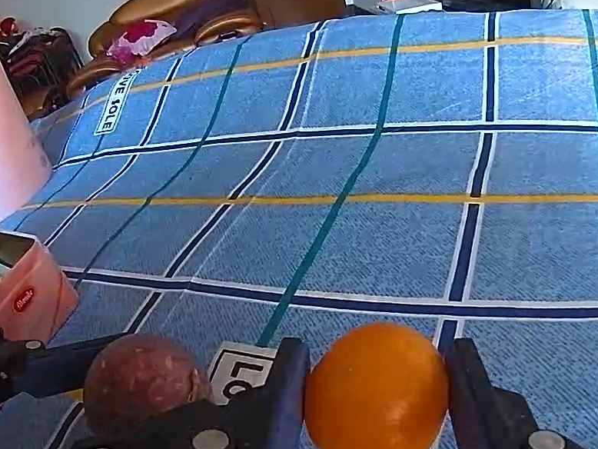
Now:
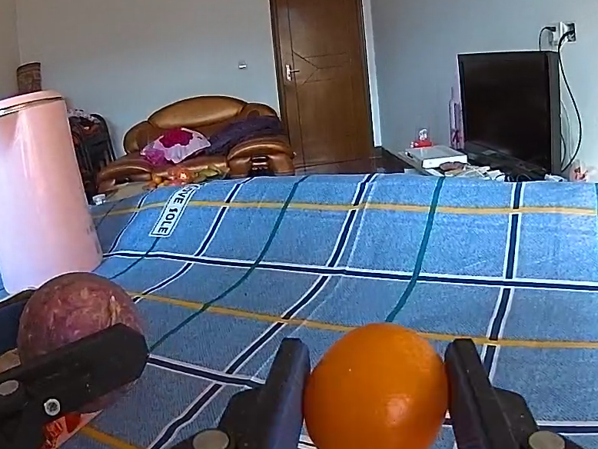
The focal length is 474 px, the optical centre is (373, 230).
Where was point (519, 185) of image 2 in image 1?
[493, 15]
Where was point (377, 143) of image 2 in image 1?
[349, 1]
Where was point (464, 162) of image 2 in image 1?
[439, 9]
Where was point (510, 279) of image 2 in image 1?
[491, 122]
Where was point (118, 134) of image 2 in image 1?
[82, 41]
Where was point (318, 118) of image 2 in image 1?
out of view
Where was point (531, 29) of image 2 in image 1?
out of view
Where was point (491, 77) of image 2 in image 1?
out of view
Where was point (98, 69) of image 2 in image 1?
out of view
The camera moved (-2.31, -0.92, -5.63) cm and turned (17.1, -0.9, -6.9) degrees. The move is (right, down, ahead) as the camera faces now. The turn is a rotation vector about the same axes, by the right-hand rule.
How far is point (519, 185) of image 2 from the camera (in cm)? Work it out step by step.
Same point in image 1: (493, 15)
Lens distortion: too large to triangulate
Depth ~ 43.0 cm
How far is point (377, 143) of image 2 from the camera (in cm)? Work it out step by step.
Same point in image 1: (349, 1)
Lens distortion: too large to triangulate
Depth ~ 469.7 cm
